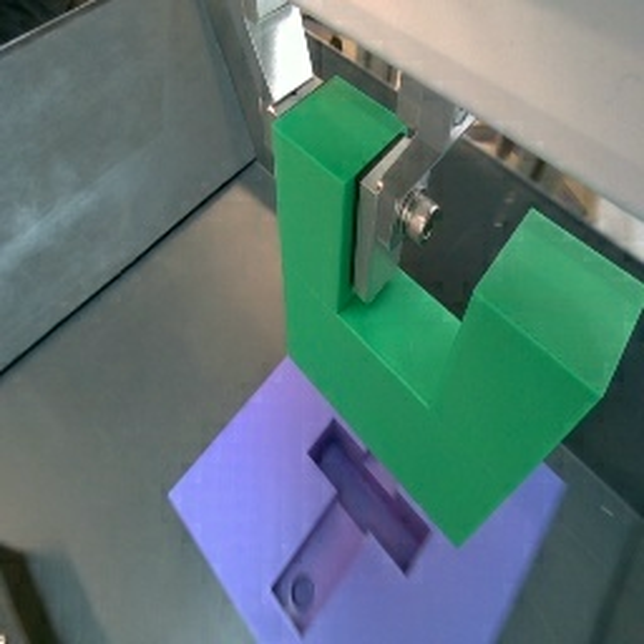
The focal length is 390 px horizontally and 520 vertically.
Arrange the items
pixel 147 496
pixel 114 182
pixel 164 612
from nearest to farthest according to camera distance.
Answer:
pixel 164 612 < pixel 147 496 < pixel 114 182

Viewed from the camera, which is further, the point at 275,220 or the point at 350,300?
the point at 275,220

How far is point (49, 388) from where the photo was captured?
413mm

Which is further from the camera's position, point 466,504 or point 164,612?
point 164,612

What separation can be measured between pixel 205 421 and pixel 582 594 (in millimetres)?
361

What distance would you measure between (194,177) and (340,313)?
16.91 inches

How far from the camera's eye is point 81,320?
17.68 inches

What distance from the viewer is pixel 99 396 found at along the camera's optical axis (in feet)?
1.347

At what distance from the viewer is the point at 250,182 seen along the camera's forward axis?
1.781 feet

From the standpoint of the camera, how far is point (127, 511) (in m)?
0.362

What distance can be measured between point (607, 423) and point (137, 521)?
0.426 metres

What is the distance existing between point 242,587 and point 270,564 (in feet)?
0.075

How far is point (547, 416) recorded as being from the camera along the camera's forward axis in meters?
0.098

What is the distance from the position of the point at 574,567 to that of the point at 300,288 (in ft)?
1.129

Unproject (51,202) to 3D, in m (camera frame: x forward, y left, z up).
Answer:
(0.436, 0.295, 0.100)

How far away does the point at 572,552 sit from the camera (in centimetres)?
34.7

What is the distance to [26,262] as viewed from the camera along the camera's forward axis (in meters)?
0.424

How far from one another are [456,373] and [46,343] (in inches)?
18.53

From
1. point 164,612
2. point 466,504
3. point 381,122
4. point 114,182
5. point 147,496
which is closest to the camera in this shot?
point 381,122

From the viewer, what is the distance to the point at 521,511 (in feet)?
1.017

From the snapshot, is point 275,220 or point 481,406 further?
point 275,220

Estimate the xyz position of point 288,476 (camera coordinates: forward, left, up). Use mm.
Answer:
(322, 22, -96)

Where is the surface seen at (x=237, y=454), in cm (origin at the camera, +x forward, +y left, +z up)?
(33.0, 6.5, -8.4)
